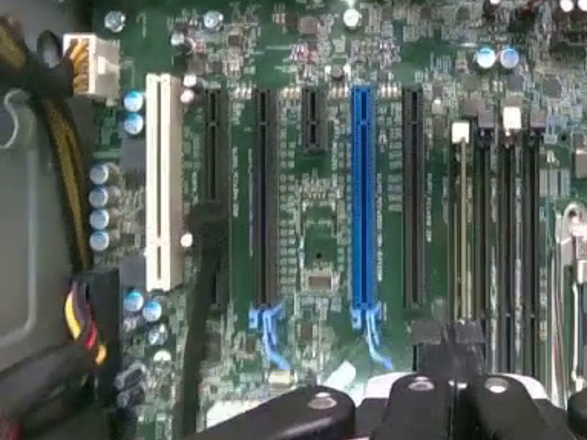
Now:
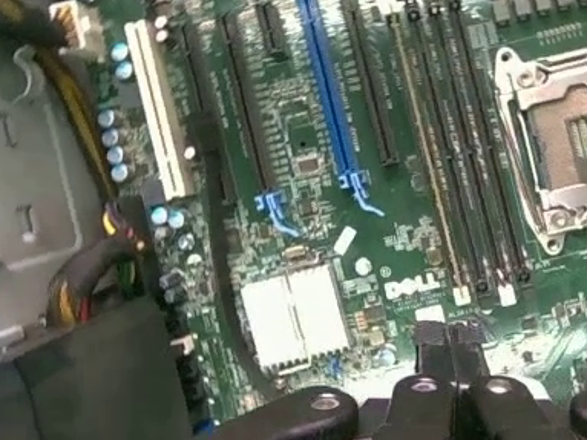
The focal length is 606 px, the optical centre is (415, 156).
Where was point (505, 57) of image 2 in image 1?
[572, 214]
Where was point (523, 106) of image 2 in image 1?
[581, 278]
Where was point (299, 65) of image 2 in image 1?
[337, 165]
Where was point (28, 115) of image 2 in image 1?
[5, 165]
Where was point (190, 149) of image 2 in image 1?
[188, 236]
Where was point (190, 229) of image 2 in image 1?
[166, 321]
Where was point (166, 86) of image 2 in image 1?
[177, 154]
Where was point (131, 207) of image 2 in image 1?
[102, 291]
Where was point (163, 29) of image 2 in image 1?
[190, 89]
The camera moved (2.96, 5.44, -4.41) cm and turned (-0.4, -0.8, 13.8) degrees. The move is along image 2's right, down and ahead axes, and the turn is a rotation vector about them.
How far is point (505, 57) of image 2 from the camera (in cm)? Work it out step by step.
Same point in image 1: (572, 214)
Lens distortion: small
With the camera's turn undone = (572, 214) rotated by (0.4, 0.8, -13.8) degrees = (590, 170)
Shift in y = 170 − 57 = 113 px
Pixels from centre = 170 − 156 = 14 px
Depth = (focal length × move down − pixels from centre × move ahead) ÷ shift = (606 × 5.44 − 14 × (-4.41)) ÷ 113 = (3296.64 − (-61.74)) ÷ 113 = 3358.38 ÷ 113 = 29.7 cm
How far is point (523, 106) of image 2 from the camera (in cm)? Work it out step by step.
Same point in image 1: (581, 278)
Lens distortion: small
With the camera's turn undone = (581, 278) rotated by (0.4, 0.8, -13.8) degrees = (614, 230)
Shift in y = 230 − 106 = 124 px
Pixels from centre = 230 − 156 = 74 px
Depth = (focal length × move down − pixels from centre × move ahead) ÷ shift = (606 × 5.44 − 74 × (-4.41)) ÷ 124 = (3296.64 − (-326.34)) ÷ 124 = 3622.98 ÷ 124 = 29.2 cm
